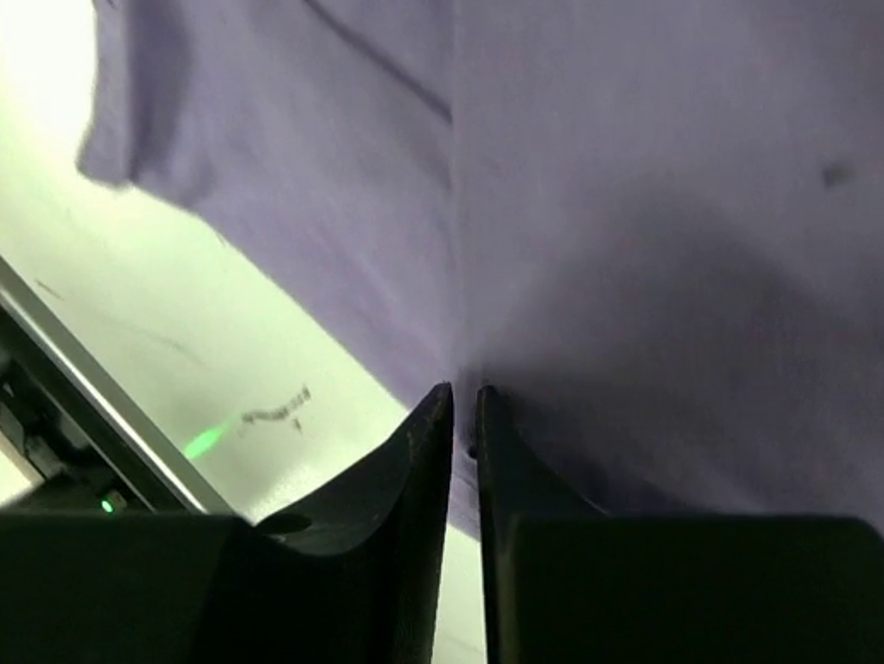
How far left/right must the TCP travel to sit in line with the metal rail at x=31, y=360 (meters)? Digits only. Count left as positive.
+0.18

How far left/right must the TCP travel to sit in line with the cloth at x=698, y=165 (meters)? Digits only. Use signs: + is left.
-0.04

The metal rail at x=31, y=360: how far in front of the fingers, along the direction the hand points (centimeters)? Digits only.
8

